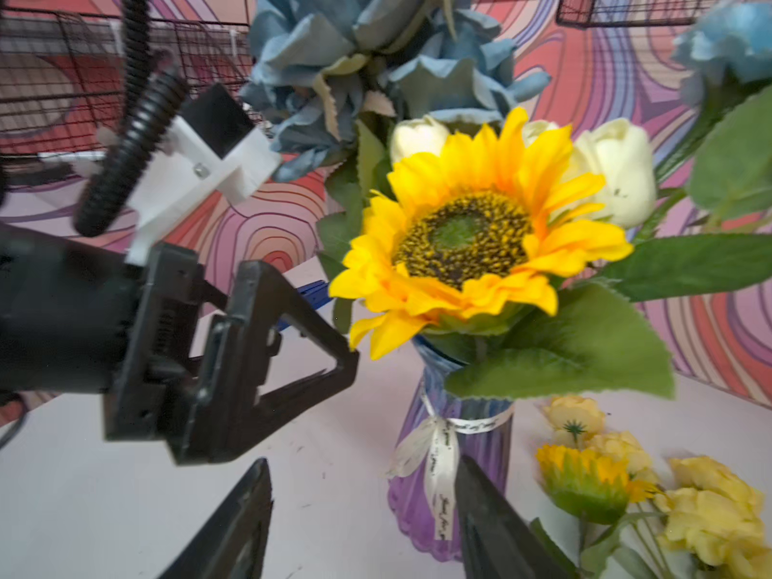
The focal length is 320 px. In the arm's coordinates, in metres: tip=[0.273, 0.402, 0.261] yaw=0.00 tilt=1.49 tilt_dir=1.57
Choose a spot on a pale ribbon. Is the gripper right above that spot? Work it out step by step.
Pale ribbon: pixel (439, 475)
Spot straight below the gripper: below the picture
Error right in the picture: about 0.042 m
Error up in the picture: about 0.056 m
Picture right, in the arm's axes = (cos(yaw), sin(yaw)) = (cos(0.00), sin(0.00)) = (1.000, 0.000)
Picture up, in the arm's axes = (-sin(yaw), cos(yaw)) = (0.000, 1.000)
Move = error right * picture right + error up * picture up = 0.042 * (1.000, 0.000) + 0.056 * (0.000, 1.000) = (0.042, 0.056) m
Target = tip + move = (0.273, 0.402) + (0.042, 0.056) = (0.315, 0.458) m
Length of the move = sqrt(0.042^2 + 0.056^2) = 0.070 m
Lined up (within 0.02 m)? 0.070 >= 0.02, so no
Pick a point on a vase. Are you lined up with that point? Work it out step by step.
Vase: pixel (411, 516)
Spot straight below the gripper: below the picture
Error right in the picture: about 0.036 m
Error up in the picture: about 0.082 m
Picture right, in the arm's axes = (cos(yaw), sin(yaw)) = (cos(0.00), sin(0.00)) = (1.000, 0.000)
Picture up, in the arm's axes = (-sin(yaw), cos(yaw)) = (0.000, 1.000)
Move = error right * picture right + error up * picture up = 0.036 * (1.000, 0.000) + 0.082 * (0.000, 1.000) = (0.036, 0.082) m
Target = tip + move = (0.273, 0.402) + (0.036, 0.082) = (0.309, 0.484) m
Length of the move = sqrt(0.036^2 + 0.082^2) = 0.090 m
Lined up (within 0.02 m)? 0.090 >= 0.02, so no
